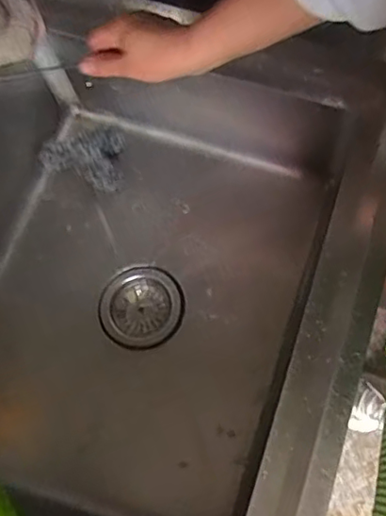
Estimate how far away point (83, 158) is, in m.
0.795
